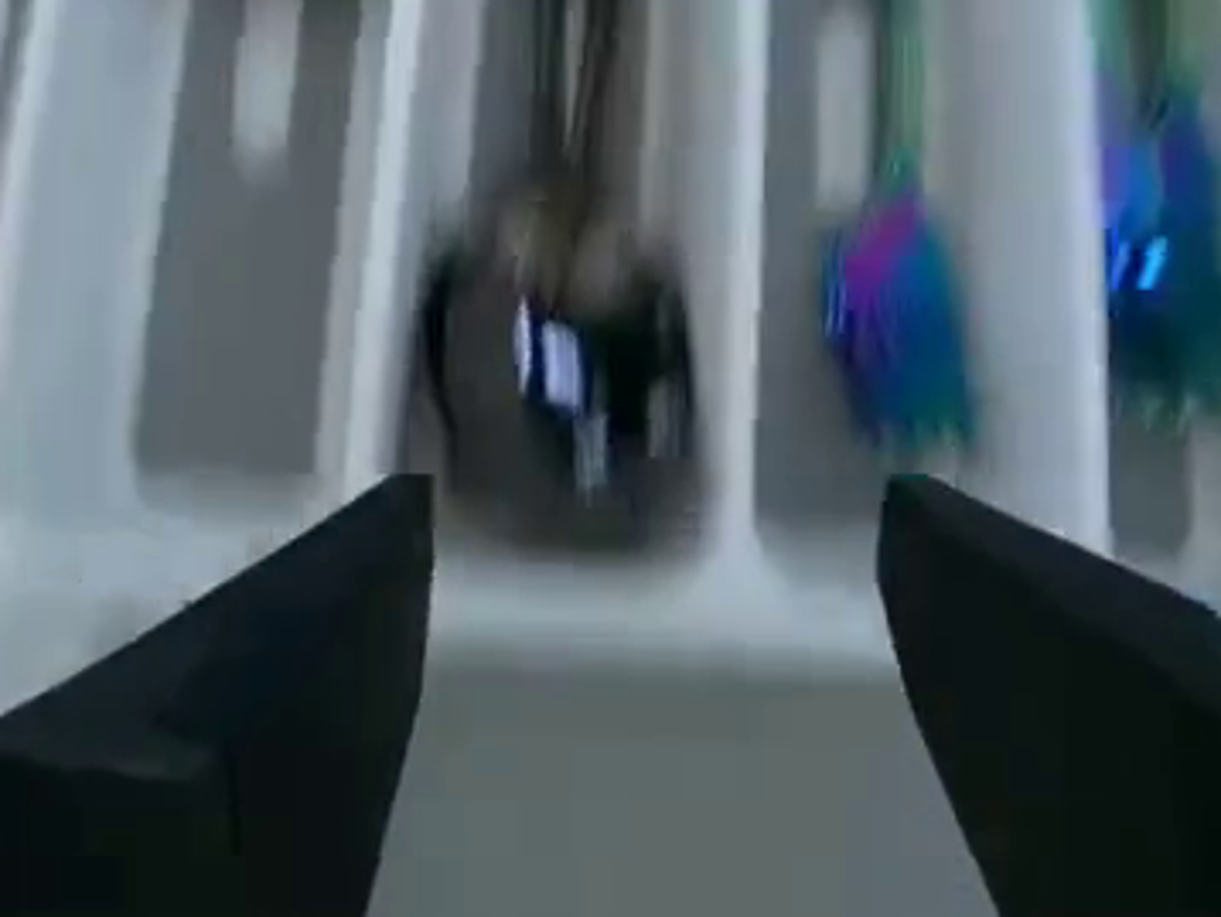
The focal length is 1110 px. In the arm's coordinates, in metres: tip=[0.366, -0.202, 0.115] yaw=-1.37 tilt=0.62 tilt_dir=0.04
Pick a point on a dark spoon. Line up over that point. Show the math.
Dark spoon: pixel (561, 339)
Where the gripper would land: (536, 568)
Offset right in the picture ≈ 0.003 m
Offset up in the picture ≈ 0.038 m
Picture right, in the arm's axes = (cos(yaw), sin(yaw)) = (cos(-1.37), sin(-1.37)) = (0.199, -0.980)
Picture up, in the arm's axes = (-sin(yaw), cos(yaw)) = (0.980, 0.199)
Move = offset right × picture right + offset up × picture up = 0.003 × (0.199, -0.980) + 0.038 × (0.980, 0.199) = (0.038, 0.005) m
Target = tip + move = (0.366, -0.202) + (0.038, 0.005) = (0.404, -0.197) m
Distance to move = √(0.038² + 0.005²) = 0.038 m
Already lined up (within 0.02 m)? 0.038 ≥ 0.02, so no
